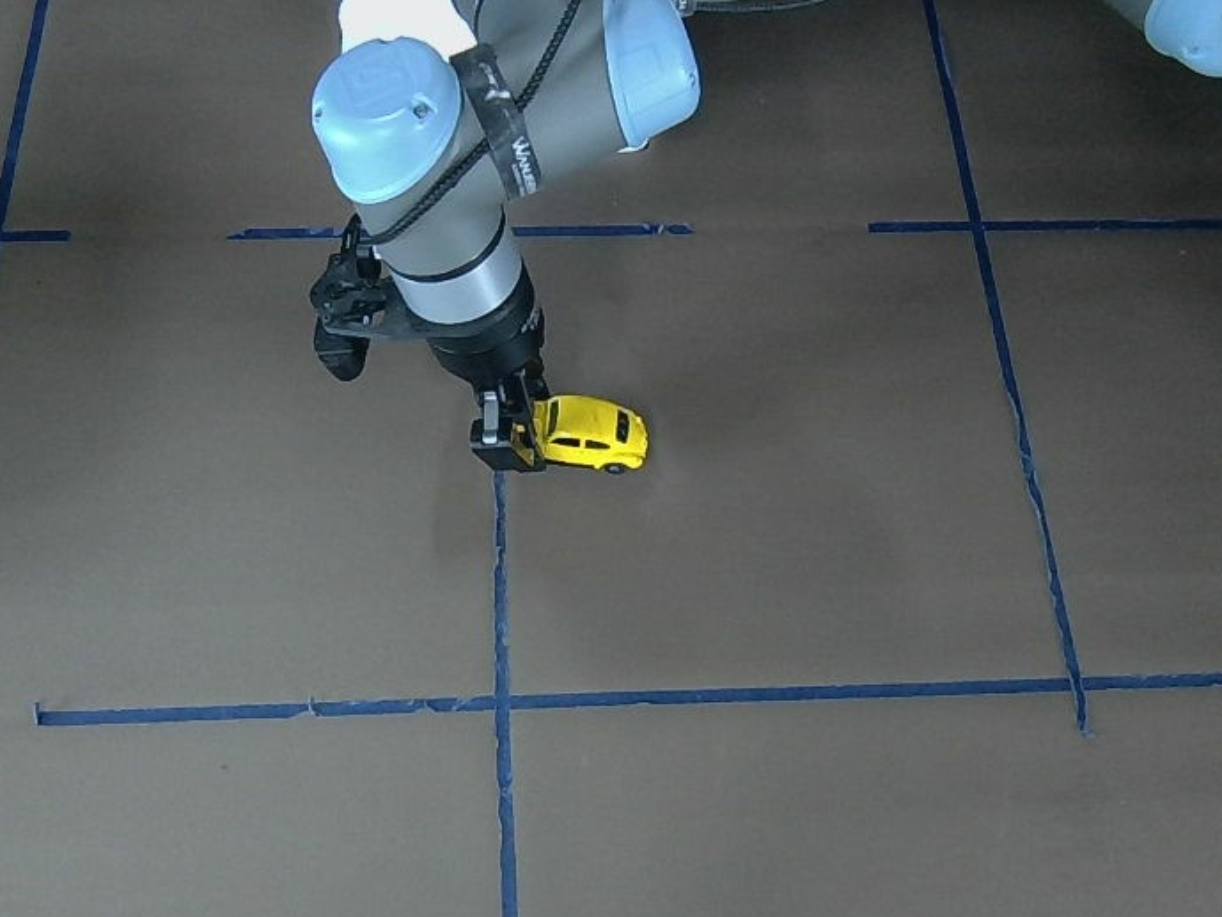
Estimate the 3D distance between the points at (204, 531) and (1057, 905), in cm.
63.4
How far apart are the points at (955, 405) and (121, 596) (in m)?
0.635
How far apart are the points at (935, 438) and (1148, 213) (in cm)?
30.3
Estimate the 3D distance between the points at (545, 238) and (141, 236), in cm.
32.2
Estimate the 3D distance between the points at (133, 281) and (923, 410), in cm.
62.5
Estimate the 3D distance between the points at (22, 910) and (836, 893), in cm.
51.4
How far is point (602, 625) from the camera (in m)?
0.858
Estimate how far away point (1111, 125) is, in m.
1.067
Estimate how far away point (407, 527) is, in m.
0.882
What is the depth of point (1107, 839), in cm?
81.2
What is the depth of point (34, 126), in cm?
101.6
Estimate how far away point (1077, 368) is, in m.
0.966
